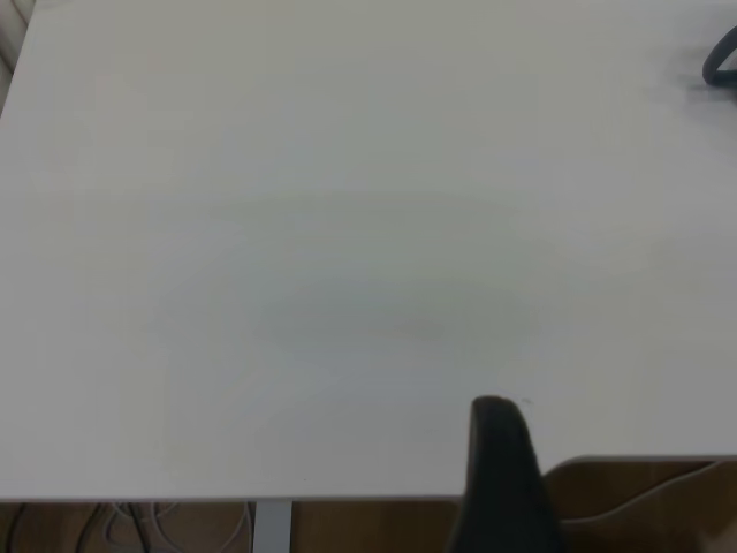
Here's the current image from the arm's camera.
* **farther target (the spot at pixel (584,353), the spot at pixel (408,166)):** The spot at pixel (408,166).
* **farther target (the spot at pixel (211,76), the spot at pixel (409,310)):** The spot at pixel (211,76).
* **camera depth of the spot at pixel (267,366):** 48 cm.
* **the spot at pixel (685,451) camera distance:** 45 cm.
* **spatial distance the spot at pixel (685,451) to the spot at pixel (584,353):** 9 cm.
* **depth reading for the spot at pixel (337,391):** 47 cm.
